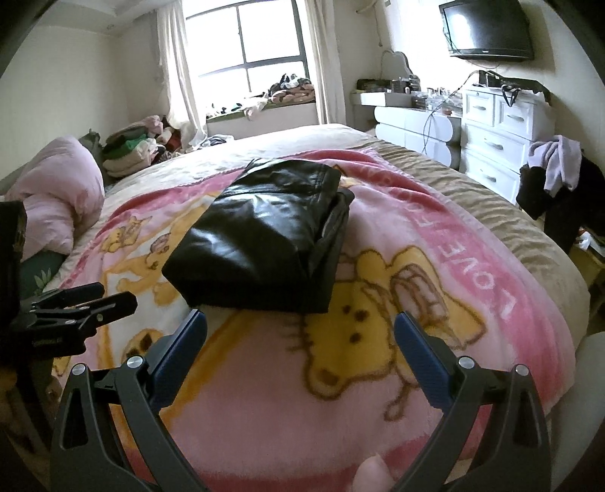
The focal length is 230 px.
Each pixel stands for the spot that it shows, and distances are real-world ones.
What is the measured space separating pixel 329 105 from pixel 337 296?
274.5 cm

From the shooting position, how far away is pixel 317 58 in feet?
6.569

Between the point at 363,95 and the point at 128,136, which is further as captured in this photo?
the point at 363,95

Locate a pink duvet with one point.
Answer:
(57, 197)

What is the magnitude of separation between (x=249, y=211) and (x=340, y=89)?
9.085ft

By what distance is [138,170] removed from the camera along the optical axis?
62.97 inches

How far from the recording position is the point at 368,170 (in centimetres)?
51.4

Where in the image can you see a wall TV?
[487,29]

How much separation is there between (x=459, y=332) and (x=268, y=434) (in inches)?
7.76

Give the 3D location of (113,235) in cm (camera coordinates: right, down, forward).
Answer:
(-57.9, -3.8, 53.7)

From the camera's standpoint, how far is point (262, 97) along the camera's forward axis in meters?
2.452

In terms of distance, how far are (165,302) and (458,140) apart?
5.378ft

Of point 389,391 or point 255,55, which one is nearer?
point 389,391

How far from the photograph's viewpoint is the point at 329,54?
1968 millimetres

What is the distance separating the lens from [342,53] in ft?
6.645

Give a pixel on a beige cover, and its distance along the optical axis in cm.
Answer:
(491, 197), 39.9 cm

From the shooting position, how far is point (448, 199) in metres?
0.392

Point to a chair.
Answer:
(556, 181)

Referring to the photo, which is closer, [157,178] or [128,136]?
[157,178]

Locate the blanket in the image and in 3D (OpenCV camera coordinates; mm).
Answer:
(435,265), at (178, 23, 272)

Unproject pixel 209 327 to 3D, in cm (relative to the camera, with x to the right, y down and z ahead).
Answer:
(-10.9, 9.5, 24.7)

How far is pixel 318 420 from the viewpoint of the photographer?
5.73 inches
